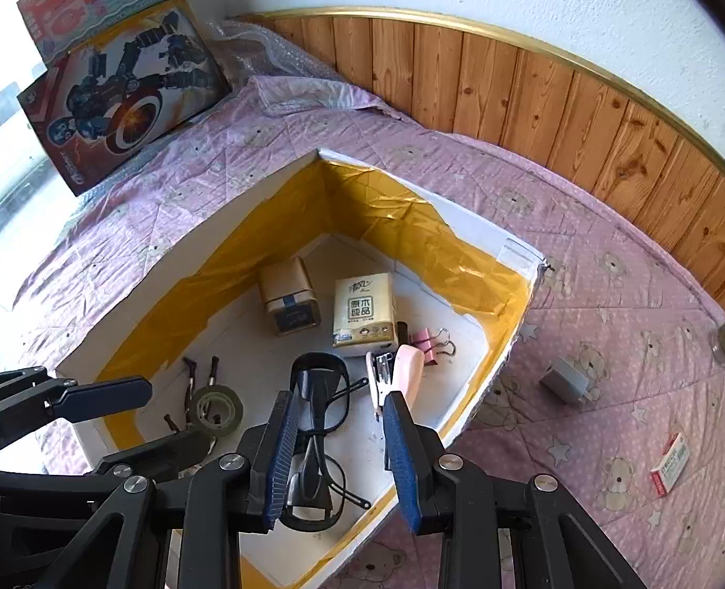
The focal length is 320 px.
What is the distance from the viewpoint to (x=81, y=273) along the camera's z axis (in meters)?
0.369

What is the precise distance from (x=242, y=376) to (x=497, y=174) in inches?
18.49

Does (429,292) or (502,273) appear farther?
(429,292)

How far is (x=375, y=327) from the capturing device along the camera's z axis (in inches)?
10.76

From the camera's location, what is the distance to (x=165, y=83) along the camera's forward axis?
0.515 meters

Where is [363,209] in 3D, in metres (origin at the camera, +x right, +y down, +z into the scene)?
(0.001, -0.083, 0.309)

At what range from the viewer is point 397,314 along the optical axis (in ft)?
1.042

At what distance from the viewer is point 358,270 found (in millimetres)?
350

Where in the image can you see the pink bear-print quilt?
(630, 336)

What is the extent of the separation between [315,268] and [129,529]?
32.0 cm

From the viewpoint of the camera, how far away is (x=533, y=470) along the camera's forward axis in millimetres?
227

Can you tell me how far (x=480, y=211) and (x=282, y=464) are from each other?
41.5cm

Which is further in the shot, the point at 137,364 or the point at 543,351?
the point at 543,351

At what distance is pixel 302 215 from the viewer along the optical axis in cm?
31.9

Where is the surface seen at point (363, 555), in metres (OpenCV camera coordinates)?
(0.005, 0.202, 0.192)

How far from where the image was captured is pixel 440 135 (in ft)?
1.771

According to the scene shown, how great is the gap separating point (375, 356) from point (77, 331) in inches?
15.73

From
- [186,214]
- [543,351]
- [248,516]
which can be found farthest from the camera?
[186,214]
